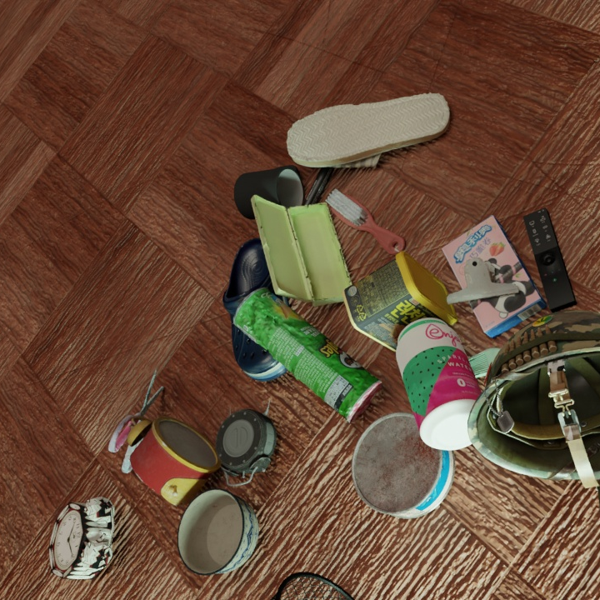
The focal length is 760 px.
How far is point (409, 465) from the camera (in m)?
0.967
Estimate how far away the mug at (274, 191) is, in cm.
127.3
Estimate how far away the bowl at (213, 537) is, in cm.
107.0
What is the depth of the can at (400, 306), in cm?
103.2
